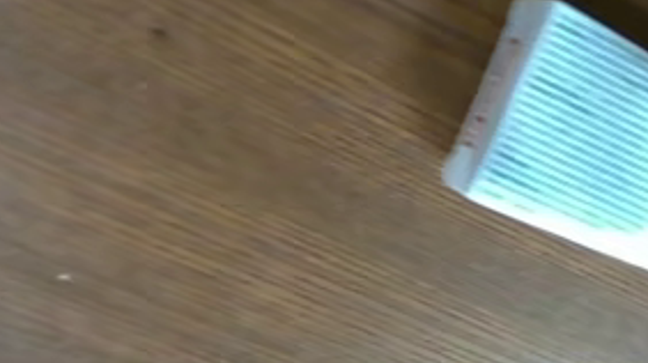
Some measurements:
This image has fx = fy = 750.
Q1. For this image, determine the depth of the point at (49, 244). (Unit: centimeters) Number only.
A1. 20.1

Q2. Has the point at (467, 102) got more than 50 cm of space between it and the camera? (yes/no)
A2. No

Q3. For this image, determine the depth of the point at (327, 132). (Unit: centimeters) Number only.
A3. 19.8

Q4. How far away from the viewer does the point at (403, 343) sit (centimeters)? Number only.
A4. 21.2

